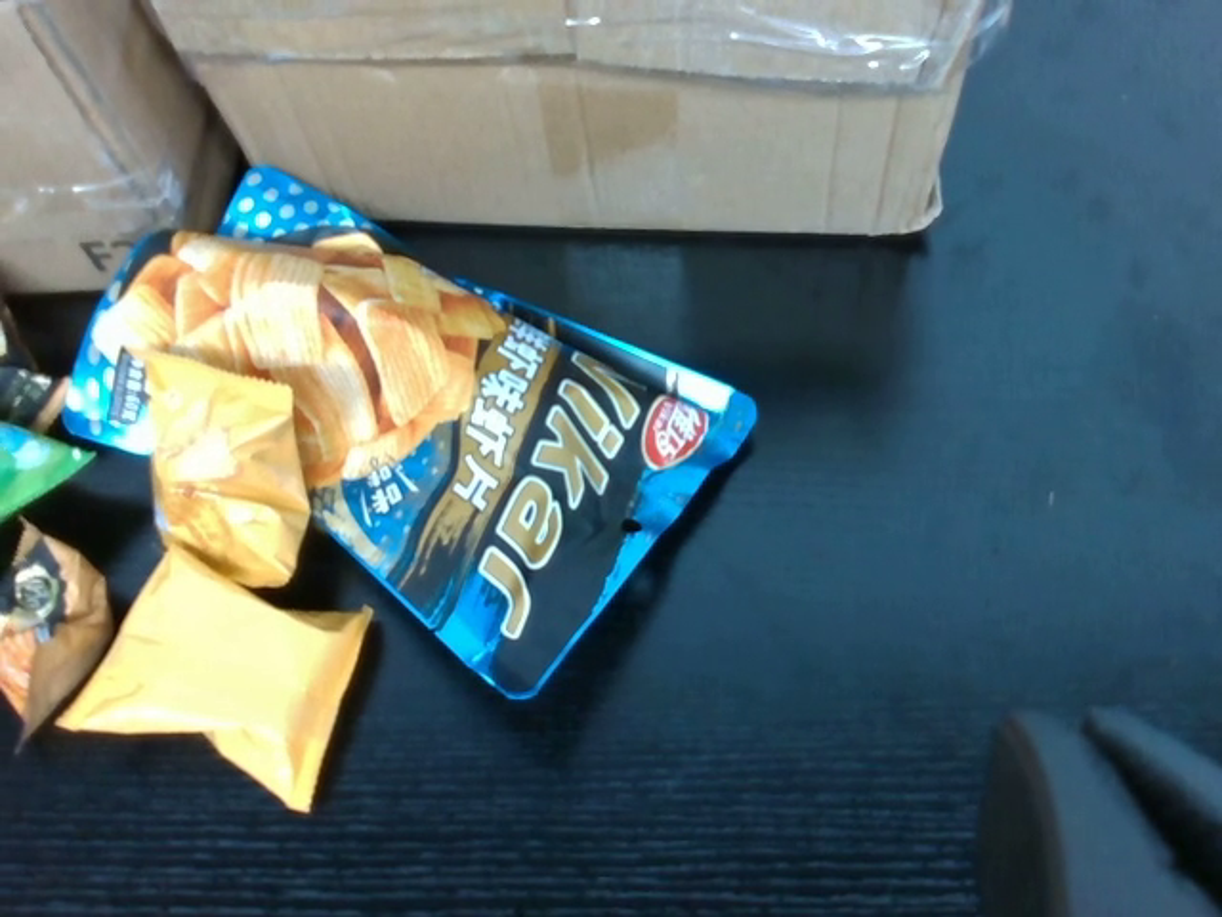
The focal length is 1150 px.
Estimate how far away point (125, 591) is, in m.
0.439
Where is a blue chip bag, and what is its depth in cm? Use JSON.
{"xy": [503, 457], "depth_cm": 40.0}
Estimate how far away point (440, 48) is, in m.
0.408
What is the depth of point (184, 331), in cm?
42.8
